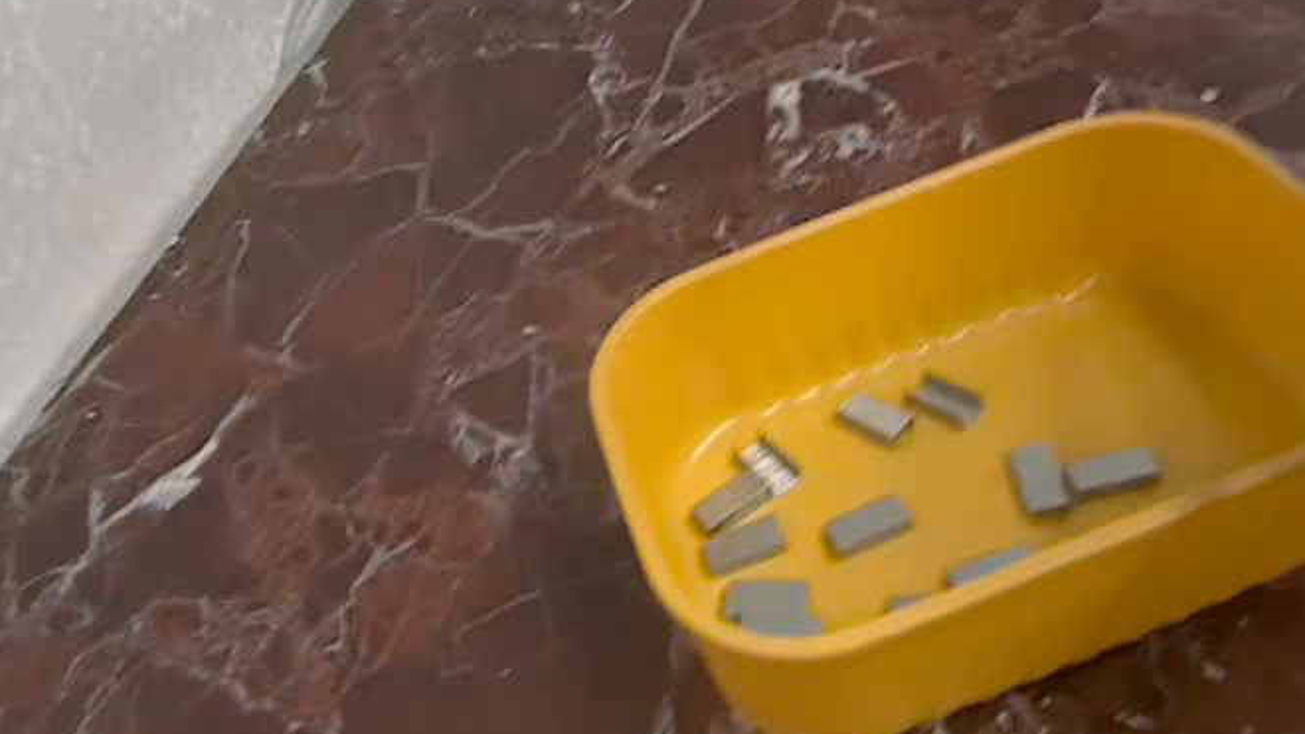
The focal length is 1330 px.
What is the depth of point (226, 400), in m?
0.61
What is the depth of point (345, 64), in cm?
84.7
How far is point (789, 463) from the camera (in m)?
0.48
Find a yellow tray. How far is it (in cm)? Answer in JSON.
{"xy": [1106, 272], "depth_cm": 51.3}
